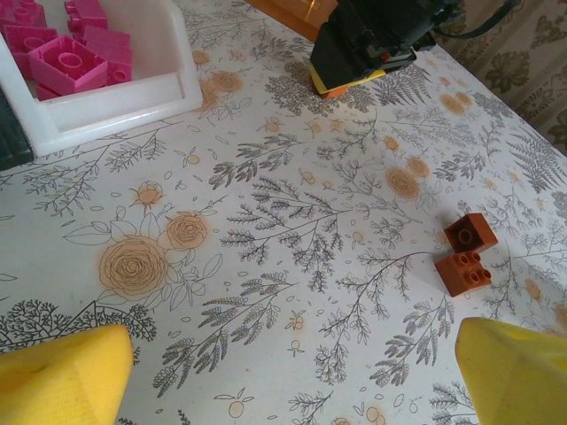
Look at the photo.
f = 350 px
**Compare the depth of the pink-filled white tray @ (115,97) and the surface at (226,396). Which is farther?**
The pink-filled white tray @ (115,97)

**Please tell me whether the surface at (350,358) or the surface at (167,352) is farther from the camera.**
The surface at (350,358)

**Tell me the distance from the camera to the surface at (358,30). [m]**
Approx. 0.282 m

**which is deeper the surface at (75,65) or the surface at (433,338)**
The surface at (433,338)

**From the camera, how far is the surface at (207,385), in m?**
Approx. 0.192 m

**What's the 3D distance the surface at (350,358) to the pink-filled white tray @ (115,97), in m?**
Approx. 0.231 m

